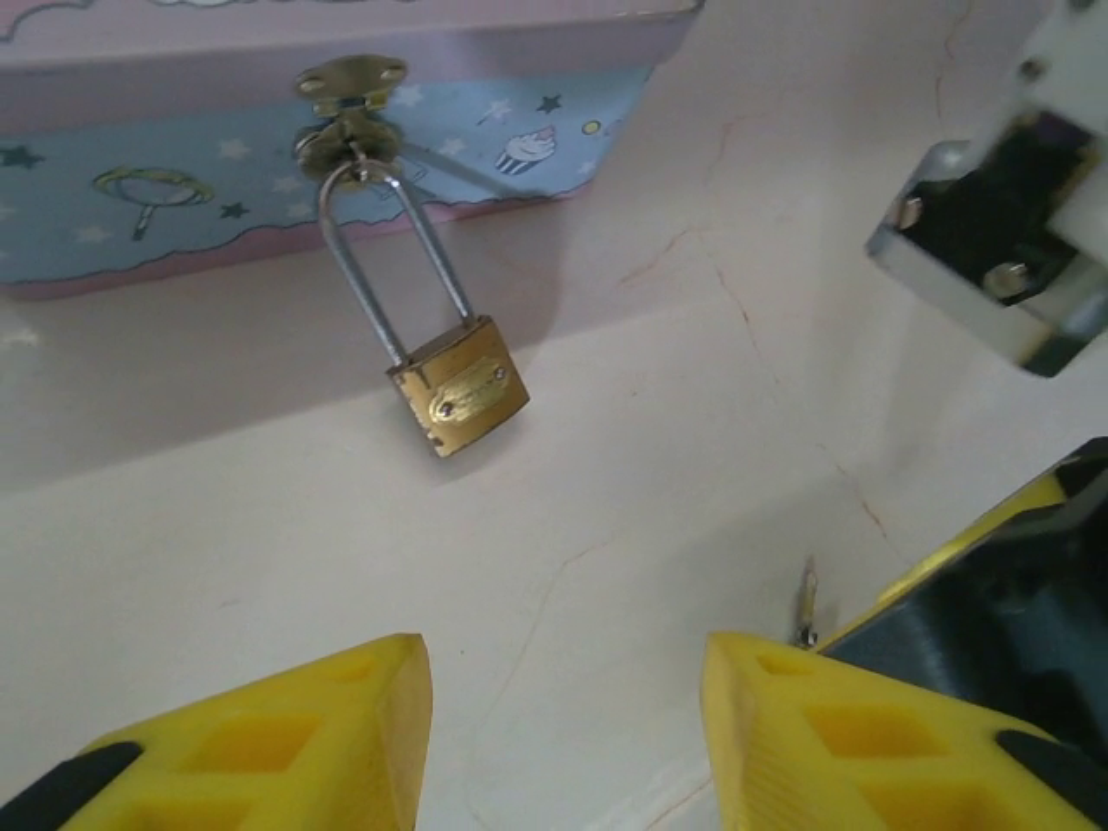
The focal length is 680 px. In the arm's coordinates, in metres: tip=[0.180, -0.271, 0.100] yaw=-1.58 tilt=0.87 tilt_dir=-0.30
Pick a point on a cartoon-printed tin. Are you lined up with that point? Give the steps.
Cartoon-printed tin: at (156, 113)
Going straight down, the gripper lands at: (461, 663)
Offset right in the picture ≈ -0.071 m
Offset up in the picture ≈ 0.093 m
Picture right, in the arm's axes = (cos(yaw), sin(yaw)) = (cos(-1.58), sin(-1.58)) = (-0.009, -1.000)
Picture up, in the arm's axes = (-sin(yaw), cos(yaw)) = (1.000, -0.009)
Move = offset right · picture right + offset up · picture up = -0.071 · (-0.009, -1.000) + 0.093 · (1.000, -0.009) = (0.094, 0.070) m
Goal = tip + move = (0.180, -0.271) + (0.094, 0.070) = (0.274, -0.201) m
Distance to move = √(0.094² + 0.070²) = 0.117 m
Lined up (within 0.02 m)? 0.117 ≥ 0.02, so no
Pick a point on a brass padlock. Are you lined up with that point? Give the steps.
Brass padlock: at (459, 381)
Going straight down, the gripper lands at: (461, 663)
Offset right in the picture ≈ -0.007 m
Offset up in the picture ≈ 0.066 m
Picture right, in the arm's axes = (cos(yaw), sin(yaw)) = (cos(-1.58), sin(-1.58)) = (-0.009, -1.000)
Picture up, in the arm's axes = (-sin(yaw), cos(yaw)) = (1.000, -0.009)
Move = offset right · picture right + offset up · picture up = -0.007 · (-0.009, -1.000) + 0.066 · (1.000, -0.009) = (0.066, 0.006) m
Goal = tip + move = (0.180, -0.271) + (0.066, 0.006) = (0.246, -0.265) m
Distance to move = √(0.066² + 0.006²) = 0.066 m
Lined up (within 0.02 m)? 0.066 ≥ 0.02, so no
